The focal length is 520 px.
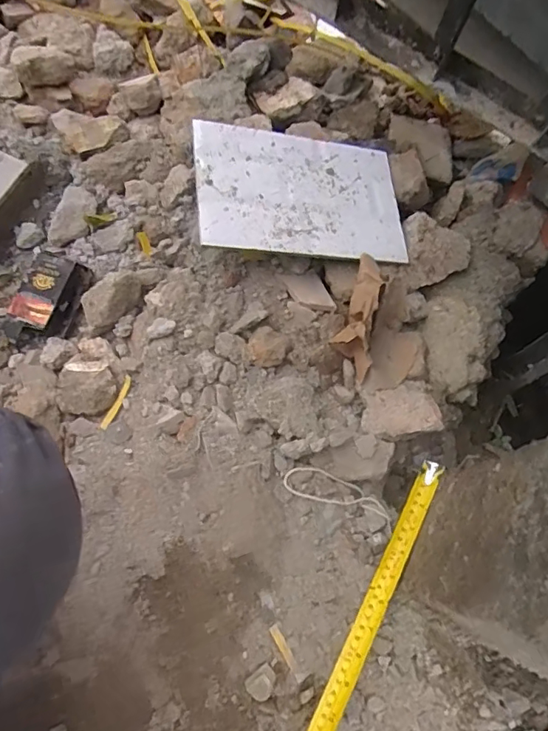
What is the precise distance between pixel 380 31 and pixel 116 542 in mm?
695

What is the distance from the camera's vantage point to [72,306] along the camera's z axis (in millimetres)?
609

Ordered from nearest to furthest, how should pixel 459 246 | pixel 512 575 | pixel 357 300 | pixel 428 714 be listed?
pixel 512 575 < pixel 428 714 < pixel 357 300 < pixel 459 246

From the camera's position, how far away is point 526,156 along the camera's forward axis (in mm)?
728

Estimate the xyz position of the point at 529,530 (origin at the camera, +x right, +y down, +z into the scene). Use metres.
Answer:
(0.149, 0.096, 0.301)

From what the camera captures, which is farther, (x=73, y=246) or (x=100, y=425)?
(x=73, y=246)

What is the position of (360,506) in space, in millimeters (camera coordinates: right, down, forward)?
(93, 151, 551)

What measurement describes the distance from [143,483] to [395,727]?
0.336 m

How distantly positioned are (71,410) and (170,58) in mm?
533

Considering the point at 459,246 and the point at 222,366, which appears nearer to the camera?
the point at 222,366

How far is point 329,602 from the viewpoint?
519mm

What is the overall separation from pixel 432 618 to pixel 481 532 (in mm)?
177

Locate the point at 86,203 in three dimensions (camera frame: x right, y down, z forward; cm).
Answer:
(-22.7, -19.7, 62.5)

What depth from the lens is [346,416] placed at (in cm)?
60.1

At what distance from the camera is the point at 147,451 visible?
1.781 ft

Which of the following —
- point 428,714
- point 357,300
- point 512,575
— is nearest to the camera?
point 512,575

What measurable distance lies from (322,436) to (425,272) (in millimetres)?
272

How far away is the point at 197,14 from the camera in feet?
2.523

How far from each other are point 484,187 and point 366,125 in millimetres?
193

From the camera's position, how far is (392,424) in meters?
0.570

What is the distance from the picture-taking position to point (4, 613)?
0.215 meters

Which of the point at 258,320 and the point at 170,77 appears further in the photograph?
the point at 170,77

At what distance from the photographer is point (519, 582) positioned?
0.285 metres
